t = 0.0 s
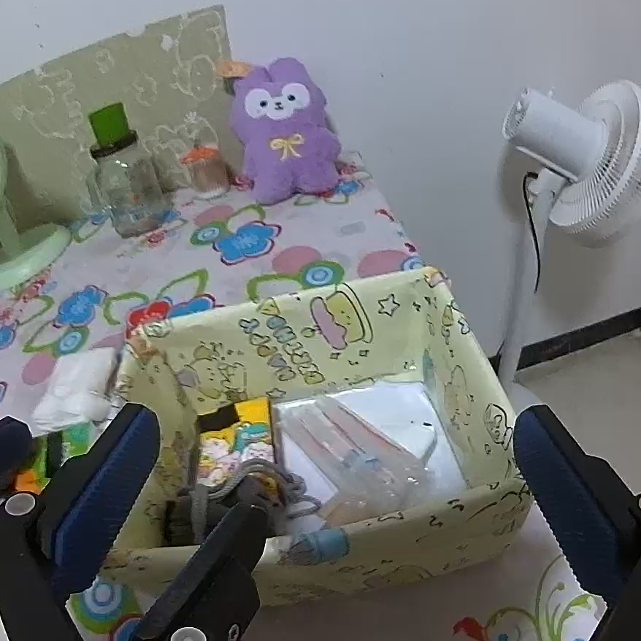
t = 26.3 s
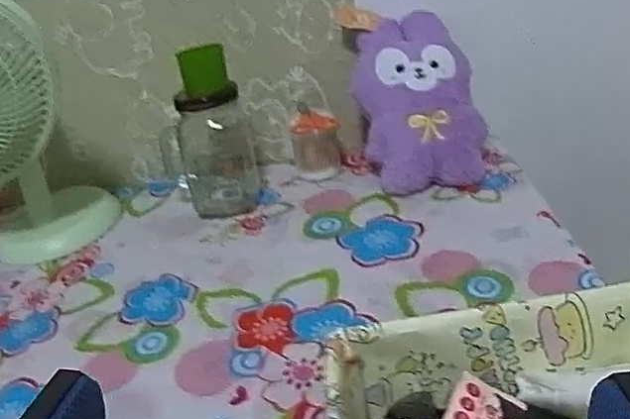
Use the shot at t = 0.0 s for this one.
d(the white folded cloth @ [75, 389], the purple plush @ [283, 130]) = 16.2 inches
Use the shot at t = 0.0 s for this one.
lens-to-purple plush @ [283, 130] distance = 22.7 inches
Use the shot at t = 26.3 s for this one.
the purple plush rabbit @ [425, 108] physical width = 5.2 inches
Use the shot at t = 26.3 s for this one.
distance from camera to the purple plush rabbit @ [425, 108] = 25.8 inches
